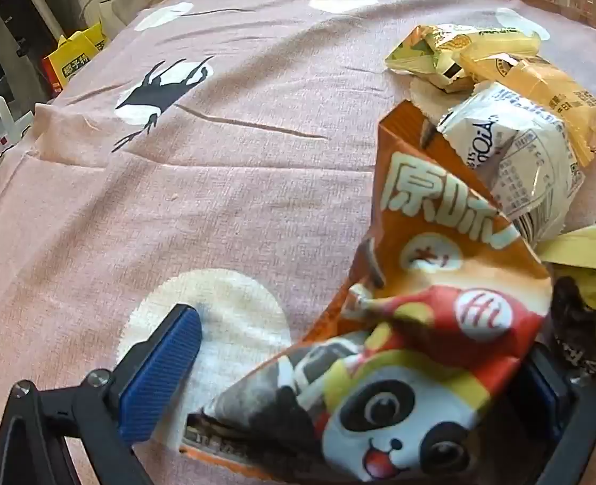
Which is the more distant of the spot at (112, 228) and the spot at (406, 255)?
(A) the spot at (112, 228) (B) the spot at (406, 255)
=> (A) the spot at (112, 228)
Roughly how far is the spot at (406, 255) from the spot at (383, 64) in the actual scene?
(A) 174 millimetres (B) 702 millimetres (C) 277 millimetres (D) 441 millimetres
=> (A) 174 millimetres
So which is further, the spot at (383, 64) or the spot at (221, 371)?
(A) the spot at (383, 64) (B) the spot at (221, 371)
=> (A) the spot at (383, 64)
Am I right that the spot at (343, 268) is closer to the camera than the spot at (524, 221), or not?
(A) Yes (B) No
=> (B) No
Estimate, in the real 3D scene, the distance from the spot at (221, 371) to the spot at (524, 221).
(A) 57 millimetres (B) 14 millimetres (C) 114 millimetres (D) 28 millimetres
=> (C) 114 millimetres
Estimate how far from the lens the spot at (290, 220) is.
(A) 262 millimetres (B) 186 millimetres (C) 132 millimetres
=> (C) 132 millimetres
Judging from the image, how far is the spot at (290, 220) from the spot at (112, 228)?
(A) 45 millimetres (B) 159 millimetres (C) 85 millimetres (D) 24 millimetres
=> (C) 85 millimetres
